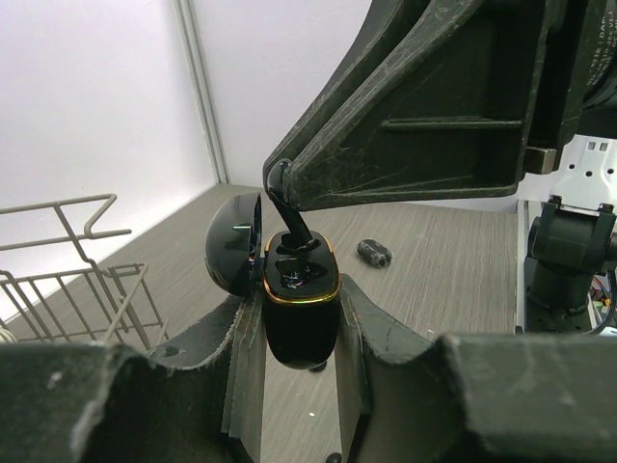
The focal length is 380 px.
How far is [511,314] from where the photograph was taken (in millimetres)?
492

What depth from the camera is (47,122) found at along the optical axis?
623 millimetres

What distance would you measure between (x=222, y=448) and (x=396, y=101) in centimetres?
9.9

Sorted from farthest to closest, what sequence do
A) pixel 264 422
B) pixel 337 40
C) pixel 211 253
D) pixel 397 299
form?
pixel 337 40 > pixel 397 299 > pixel 264 422 > pixel 211 253

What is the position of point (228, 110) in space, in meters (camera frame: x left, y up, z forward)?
(0.202, 0.304, 0.934)

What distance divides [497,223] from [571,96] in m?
0.629

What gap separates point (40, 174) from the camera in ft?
2.051

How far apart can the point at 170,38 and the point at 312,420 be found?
82.2 centimetres

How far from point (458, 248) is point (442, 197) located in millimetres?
547

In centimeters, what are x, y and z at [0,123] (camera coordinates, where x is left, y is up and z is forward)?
(46.6, 16.5, 56.5)

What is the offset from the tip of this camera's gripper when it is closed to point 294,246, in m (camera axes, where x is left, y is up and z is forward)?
(0.002, 0.014, -0.018)

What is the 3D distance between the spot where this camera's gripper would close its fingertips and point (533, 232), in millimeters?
402

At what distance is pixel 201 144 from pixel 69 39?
37.1 centimetres

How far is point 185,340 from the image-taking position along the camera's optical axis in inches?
3.13

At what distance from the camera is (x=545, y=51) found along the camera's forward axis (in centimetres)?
11.2

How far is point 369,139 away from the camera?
11.3 cm

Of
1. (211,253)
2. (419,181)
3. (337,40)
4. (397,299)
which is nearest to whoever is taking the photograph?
(211,253)

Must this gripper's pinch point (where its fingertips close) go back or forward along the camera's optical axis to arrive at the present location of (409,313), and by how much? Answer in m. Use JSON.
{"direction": "forward", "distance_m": 0.362}

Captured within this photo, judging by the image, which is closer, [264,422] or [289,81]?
[264,422]

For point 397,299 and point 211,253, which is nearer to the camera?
point 211,253

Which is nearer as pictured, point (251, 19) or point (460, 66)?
point (460, 66)

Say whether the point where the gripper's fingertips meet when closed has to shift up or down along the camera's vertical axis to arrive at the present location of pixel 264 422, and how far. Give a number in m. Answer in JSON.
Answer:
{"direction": "down", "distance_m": 0.179}

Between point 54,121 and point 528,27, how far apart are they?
0.731 meters

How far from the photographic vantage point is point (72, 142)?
26.20 inches

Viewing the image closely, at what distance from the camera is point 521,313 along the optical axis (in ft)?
1.612

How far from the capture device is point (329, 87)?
0.133m

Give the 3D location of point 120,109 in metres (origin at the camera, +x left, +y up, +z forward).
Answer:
(0.373, 0.244, 0.740)
